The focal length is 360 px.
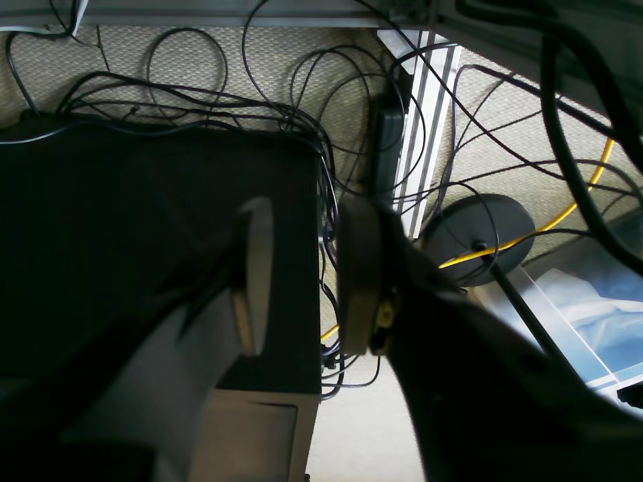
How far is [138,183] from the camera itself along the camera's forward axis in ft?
1.44

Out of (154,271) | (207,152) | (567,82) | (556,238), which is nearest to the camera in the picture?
(567,82)

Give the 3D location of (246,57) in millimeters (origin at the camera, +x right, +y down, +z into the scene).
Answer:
(-114, -281, 556)

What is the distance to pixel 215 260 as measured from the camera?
0.09 metres

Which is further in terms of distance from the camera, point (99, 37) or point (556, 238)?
point (556, 238)

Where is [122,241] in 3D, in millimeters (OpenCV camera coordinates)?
(-195, 1, 350)

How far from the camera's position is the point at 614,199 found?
72.1cm

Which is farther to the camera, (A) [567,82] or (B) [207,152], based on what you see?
(B) [207,152]

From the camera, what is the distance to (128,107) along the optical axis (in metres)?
0.59

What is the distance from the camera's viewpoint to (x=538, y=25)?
0.20 metres

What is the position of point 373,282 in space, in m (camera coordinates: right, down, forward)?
(0.013, 0.011, 0.092)

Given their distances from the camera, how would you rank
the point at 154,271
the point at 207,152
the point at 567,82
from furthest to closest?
the point at 207,152
the point at 154,271
the point at 567,82

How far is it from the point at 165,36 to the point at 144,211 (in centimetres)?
31.1

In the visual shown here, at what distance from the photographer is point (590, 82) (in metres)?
0.19

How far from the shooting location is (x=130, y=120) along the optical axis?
602 mm

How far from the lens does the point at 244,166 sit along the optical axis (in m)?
0.50

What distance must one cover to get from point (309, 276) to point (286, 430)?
12.4 cm

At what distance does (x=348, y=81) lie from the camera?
575 mm

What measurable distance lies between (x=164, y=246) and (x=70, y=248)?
0.08 m

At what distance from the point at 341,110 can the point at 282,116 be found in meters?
0.10

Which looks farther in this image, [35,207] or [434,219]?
[434,219]

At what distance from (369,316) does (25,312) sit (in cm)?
29.7

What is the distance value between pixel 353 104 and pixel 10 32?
0.53 meters
